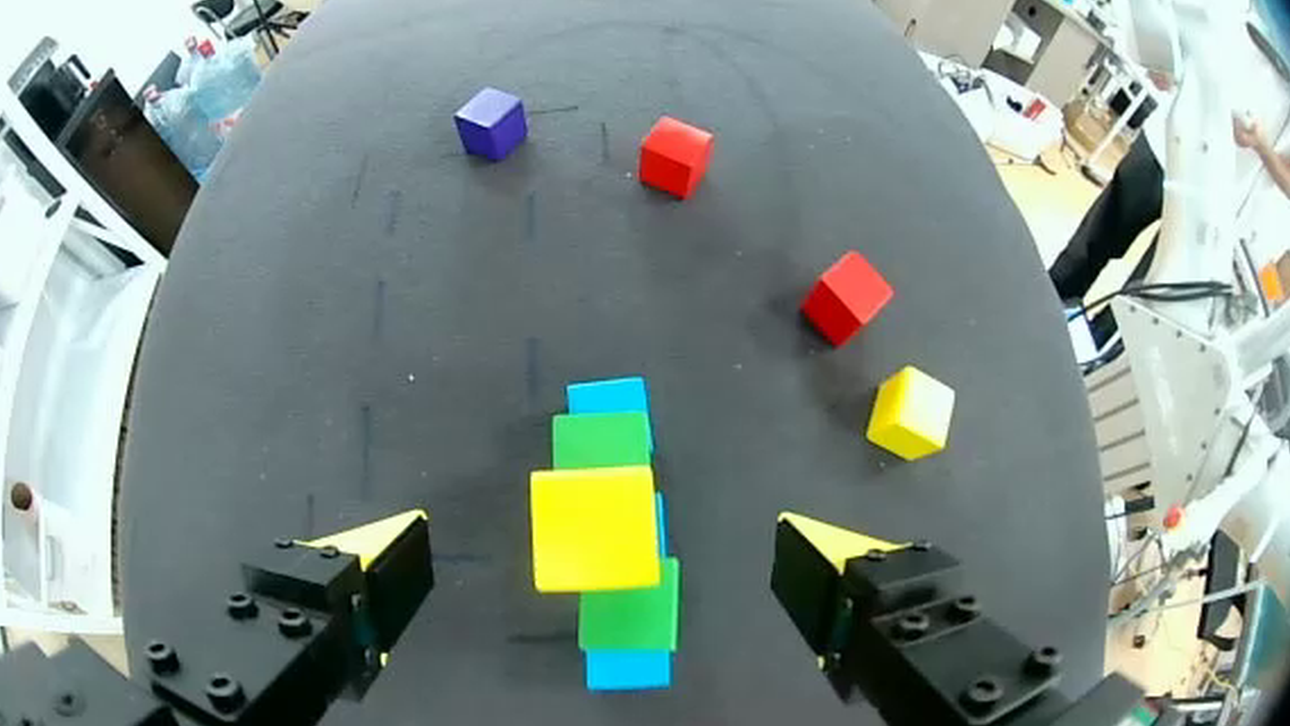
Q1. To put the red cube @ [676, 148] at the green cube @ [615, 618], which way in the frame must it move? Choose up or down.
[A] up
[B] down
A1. B

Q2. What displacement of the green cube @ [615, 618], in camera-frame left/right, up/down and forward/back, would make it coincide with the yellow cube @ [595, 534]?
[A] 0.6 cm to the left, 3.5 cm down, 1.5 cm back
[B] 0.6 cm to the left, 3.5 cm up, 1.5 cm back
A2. B

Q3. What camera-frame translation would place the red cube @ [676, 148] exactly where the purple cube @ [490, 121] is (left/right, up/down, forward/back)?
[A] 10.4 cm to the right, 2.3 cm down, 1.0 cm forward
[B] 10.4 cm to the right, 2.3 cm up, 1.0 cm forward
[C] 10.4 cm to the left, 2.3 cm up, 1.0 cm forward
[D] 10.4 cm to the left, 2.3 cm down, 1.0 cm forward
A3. C

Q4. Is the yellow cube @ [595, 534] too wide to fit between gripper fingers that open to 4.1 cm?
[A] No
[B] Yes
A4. A

